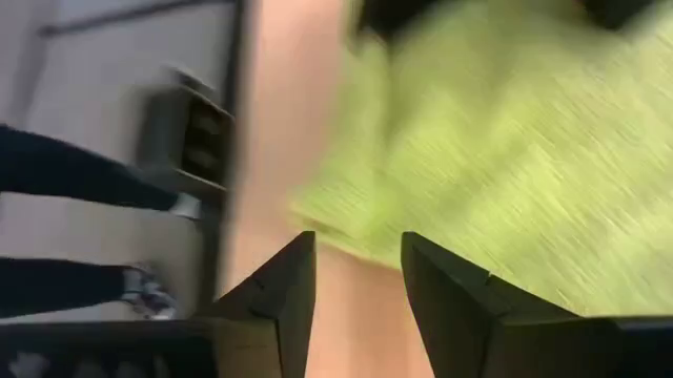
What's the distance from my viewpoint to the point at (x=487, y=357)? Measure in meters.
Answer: Approximately 0.062 m.
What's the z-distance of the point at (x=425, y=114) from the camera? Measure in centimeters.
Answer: It's roughly 18.0 cm from the lens.
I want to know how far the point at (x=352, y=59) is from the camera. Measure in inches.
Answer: 7.9 in.
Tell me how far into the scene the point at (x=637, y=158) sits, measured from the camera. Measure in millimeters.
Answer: Close to 149 mm.
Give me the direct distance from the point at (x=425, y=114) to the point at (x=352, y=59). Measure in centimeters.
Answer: Just about 5.7 cm.
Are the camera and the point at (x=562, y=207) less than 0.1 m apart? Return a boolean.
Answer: False
